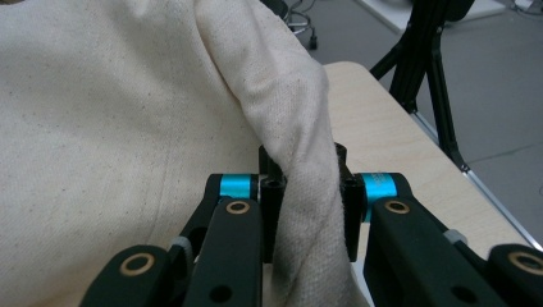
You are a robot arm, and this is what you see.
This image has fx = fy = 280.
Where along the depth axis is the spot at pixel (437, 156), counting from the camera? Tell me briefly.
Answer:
In camera coordinates, the spot at pixel (437, 156) has a depth of 9.1 inches.
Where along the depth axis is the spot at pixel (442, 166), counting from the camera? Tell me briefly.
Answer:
In camera coordinates, the spot at pixel (442, 166) has a depth of 8.8 inches.
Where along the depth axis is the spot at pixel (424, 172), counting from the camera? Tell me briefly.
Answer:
In camera coordinates, the spot at pixel (424, 172) has a depth of 8.7 inches.
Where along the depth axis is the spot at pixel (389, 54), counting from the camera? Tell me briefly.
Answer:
In camera coordinates, the spot at pixel (389, 54) has a depth of 39.8 inches.
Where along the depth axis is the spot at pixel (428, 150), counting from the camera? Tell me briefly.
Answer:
In camera coordinates, the spot at pixel (428, 150) has a depth of 9.3 inches.
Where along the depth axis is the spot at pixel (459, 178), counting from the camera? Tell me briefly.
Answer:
In camera coordinates, the spot at pixel (459, 178) has a depth of 8.5 inches.
